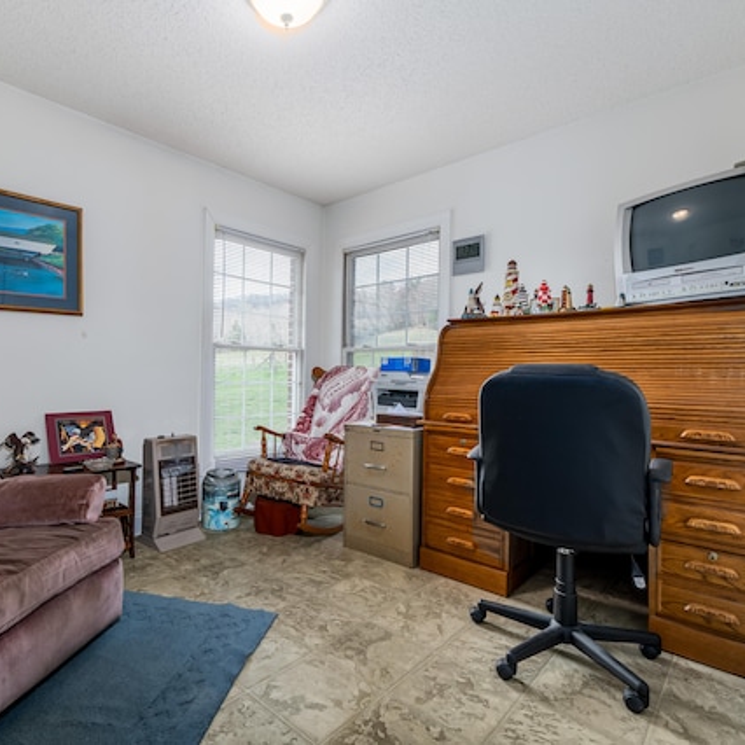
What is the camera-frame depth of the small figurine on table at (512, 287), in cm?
269.1
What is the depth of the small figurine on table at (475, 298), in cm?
276.4
